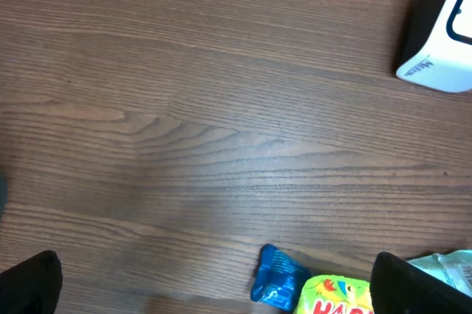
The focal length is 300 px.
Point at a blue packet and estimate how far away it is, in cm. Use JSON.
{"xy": [282, 276], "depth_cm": 31.2}
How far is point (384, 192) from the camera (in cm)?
34.8
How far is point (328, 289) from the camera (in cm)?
28.8
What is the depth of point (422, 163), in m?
0.352
